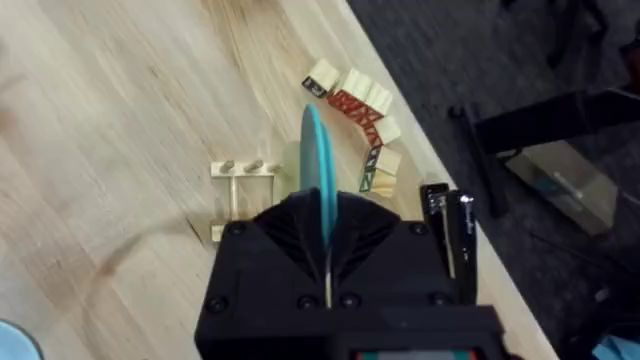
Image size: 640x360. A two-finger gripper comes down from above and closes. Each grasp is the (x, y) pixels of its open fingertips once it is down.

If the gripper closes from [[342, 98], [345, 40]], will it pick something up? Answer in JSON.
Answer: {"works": false, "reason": "finger_hits_object"}

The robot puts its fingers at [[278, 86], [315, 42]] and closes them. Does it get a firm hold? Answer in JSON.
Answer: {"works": false, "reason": "misses"}

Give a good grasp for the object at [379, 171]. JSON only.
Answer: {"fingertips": [[351, 132], [395, 99]]}

